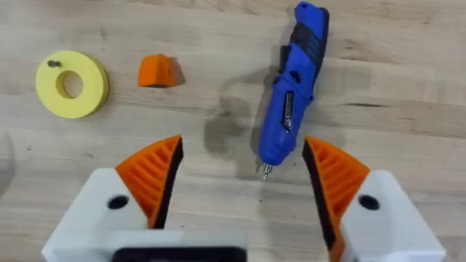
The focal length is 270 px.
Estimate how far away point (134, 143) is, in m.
0.373
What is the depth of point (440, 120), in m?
0.366
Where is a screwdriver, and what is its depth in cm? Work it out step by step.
Position in the image: (301, 54)
Edge pixels: (272, 88), (313, 98)
Span in pixels = sqrt((313 - 272)^2 + (98 - 88)^2) = 42 px
Real span: about 5.2 cm
Distance = focal length * real span / span in pixels = 270 * 5.2 / 42 = 33.4 cm
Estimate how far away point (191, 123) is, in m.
0.370
